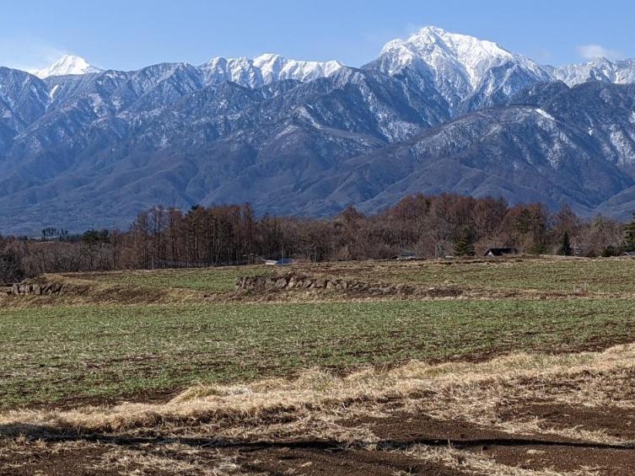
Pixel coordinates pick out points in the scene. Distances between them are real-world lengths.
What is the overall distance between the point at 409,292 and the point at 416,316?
44.7 feet

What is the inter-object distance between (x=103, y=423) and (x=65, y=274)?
176ft

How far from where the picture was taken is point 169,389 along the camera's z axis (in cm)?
1704

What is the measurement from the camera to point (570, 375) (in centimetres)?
1684

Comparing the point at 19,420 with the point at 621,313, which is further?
the point at 621,313

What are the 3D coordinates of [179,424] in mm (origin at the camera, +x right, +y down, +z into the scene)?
(-1934, 2615, 12887)

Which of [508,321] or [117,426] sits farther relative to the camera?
[508,321]

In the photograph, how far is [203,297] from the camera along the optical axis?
46.7 metres

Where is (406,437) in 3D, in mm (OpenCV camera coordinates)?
(1167, 2617, 11831)

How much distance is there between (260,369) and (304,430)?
709 cm

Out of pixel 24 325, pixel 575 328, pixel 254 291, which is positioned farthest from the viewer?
pixel 254 291

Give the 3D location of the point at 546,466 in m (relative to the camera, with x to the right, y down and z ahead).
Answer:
(2.58, 2.57, 10.07)

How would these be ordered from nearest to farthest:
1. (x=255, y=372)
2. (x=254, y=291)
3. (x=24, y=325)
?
(x=255, y=372) → (x=24, y=325) → (x=254, y=291)

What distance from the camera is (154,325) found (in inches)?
1239

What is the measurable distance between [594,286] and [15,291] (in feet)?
107

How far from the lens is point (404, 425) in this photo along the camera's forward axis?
1268 cm

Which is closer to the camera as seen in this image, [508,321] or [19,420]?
[19,420]

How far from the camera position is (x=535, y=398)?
14672mm

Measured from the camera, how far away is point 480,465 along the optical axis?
1021 cm

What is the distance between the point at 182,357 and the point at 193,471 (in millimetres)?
11649

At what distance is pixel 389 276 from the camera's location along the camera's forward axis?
193 ft

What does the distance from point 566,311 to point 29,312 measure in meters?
23.6

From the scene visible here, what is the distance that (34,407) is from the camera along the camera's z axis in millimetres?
15239
